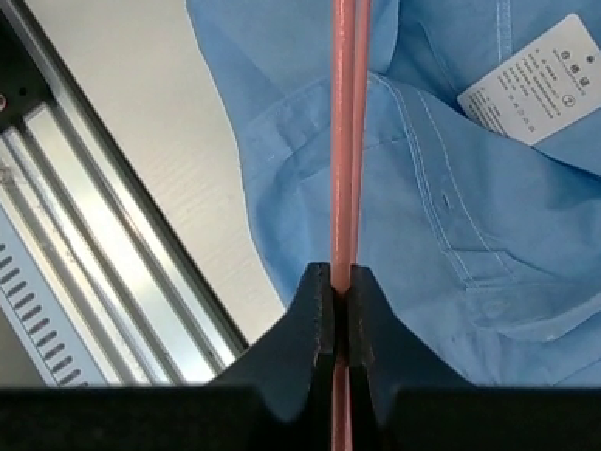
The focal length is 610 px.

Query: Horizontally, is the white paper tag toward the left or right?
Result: Right
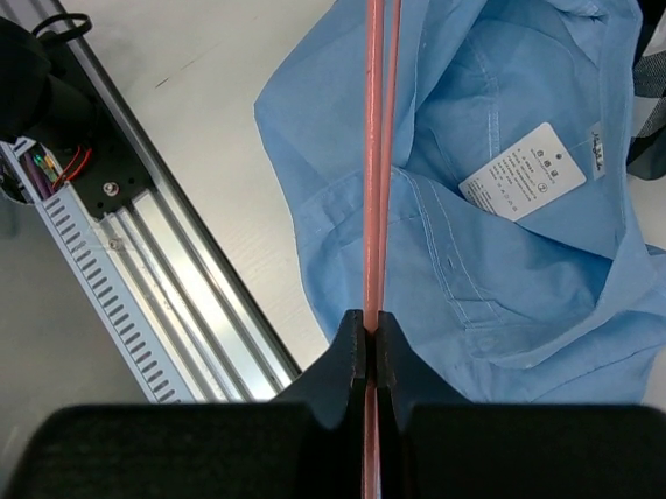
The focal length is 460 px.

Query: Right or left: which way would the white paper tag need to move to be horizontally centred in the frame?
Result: Left
